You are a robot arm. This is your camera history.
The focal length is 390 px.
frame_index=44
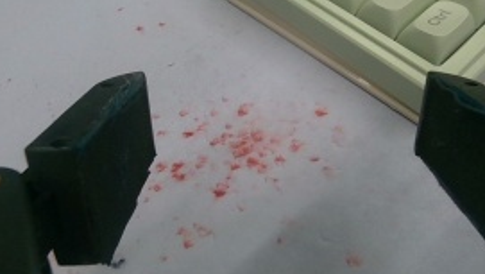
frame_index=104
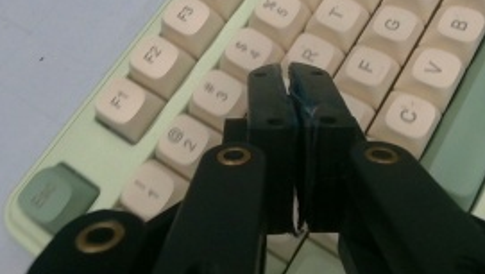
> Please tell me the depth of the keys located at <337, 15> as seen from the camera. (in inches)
5
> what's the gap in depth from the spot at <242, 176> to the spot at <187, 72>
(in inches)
3
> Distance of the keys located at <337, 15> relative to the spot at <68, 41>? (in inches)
5
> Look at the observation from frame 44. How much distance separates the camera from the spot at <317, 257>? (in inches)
5
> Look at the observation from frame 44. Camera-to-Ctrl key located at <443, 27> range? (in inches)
5
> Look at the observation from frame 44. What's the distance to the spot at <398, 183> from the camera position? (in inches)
5
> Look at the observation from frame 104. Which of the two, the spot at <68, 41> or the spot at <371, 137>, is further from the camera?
spot at <68, 41>
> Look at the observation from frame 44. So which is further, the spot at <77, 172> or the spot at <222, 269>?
spot at <222, 269>
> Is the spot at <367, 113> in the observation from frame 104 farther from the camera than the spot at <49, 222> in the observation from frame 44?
Yes
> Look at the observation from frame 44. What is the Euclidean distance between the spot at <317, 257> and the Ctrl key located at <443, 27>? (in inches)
3
